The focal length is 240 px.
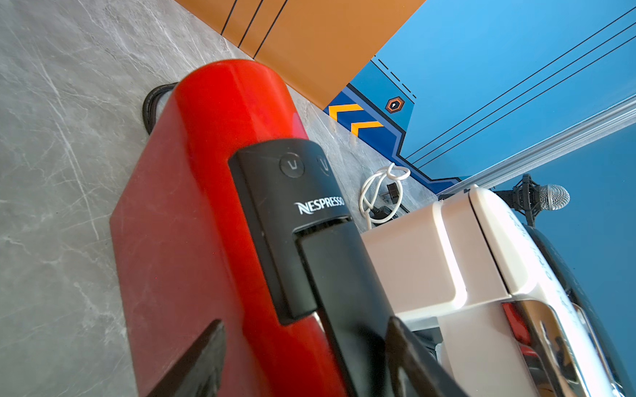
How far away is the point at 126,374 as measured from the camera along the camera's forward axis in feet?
0.616

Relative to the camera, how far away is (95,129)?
24.2cm

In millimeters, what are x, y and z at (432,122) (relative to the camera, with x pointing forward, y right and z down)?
(681, 313, -198)

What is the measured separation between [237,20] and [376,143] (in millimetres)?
463

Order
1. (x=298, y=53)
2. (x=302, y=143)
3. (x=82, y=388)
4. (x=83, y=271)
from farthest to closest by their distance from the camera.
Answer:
(x=298, y=53) > (x=83, y=271) > (x=82, y=388) > (x=302, y=143)

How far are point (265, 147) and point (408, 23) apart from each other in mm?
524

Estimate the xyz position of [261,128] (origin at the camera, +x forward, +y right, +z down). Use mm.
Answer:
(110, -26, -30)

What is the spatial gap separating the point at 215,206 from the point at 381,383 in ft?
0.284

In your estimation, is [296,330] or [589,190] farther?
[589,190]

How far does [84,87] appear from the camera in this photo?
0.251 m

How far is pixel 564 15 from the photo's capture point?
485mm

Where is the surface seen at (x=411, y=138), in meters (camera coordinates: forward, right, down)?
(0.725, 0.271, -0.166)

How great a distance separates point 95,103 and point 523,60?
2.561 ft

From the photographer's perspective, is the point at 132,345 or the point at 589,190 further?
the point at 589,190

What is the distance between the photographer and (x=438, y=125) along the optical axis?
27.21 inches

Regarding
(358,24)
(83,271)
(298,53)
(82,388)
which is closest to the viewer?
(82,388)

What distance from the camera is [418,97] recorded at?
616 mm

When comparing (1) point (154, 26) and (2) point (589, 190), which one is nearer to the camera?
(1) point (154, 26)

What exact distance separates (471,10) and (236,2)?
1.460 ft

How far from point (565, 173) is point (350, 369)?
0.937 m

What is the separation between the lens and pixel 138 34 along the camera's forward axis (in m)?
0.326

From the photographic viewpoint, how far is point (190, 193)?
113 mm

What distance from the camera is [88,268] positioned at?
197mm
